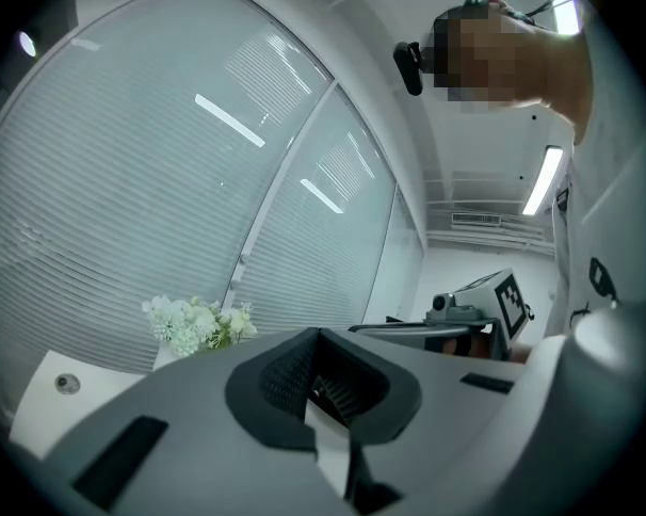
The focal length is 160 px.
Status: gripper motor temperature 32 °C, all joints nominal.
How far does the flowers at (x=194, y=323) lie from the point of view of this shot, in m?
about 0.217m
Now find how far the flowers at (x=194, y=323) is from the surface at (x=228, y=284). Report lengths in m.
about 0.299m
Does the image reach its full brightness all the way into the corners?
No, the corners fade to black around the wide-angle view.
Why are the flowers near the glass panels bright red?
They aren't red; they are white and pale green.
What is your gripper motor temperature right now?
32 °C
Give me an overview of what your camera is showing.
My camera shows an indoor room with large glass panels and horizontal blinds on the left, and a bunch of pale flowers in front of them. Dark gripper jaws are in the foreground, and a person with a blurred-out face is at the upper right. Another device with a black-and-white square marker is on the right, under bright ceiling lights.
